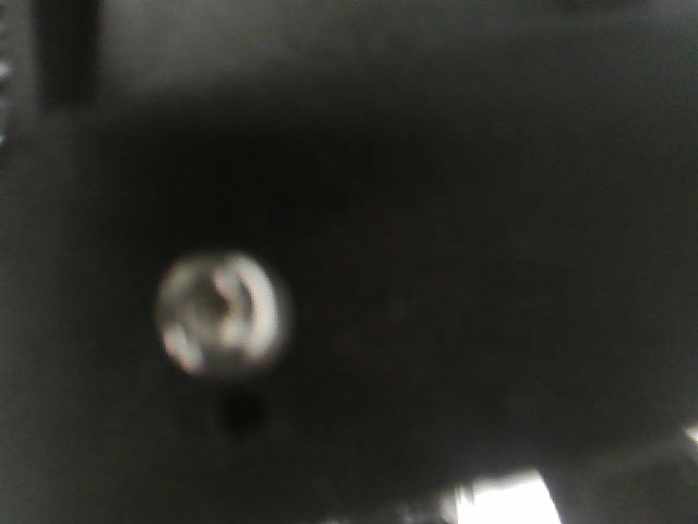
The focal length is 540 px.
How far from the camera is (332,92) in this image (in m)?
0.133

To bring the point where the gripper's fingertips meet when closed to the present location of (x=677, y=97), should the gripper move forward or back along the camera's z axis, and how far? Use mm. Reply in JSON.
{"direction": "forward", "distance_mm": 19}

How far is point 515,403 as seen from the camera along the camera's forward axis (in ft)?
0.316

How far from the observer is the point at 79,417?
8.8cm

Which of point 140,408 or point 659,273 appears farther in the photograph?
point 659,273

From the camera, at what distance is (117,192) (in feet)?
0.379

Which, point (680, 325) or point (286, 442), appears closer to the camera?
point (286, 442)

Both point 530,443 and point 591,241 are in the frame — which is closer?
point 530,443

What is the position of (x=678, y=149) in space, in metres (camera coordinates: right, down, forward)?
(0.081, -0.024, 0.131)

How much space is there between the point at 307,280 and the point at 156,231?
33 mm

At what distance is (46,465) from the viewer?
2.93 inches

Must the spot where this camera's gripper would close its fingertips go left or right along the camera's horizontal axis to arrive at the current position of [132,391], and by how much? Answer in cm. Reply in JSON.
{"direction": "left", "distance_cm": 4.1}

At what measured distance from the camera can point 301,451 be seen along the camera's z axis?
8.6 cm

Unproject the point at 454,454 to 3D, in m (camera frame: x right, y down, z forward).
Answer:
(0.018, 0.034, 0.088)

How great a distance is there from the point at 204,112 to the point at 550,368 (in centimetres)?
9.4

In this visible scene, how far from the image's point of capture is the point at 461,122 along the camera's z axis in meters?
0.132

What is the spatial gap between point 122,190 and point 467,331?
0.078 meters

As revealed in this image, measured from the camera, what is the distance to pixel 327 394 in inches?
3.70

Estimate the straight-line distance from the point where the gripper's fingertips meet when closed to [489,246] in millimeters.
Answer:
44

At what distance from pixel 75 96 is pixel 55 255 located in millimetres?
36

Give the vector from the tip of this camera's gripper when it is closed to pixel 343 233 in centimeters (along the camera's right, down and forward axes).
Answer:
(-0.4, -3.6, 0.3)

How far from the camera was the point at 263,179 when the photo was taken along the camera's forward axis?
123mm

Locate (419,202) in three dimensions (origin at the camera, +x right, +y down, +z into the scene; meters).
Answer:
(0.017, -0.011, 0.124)
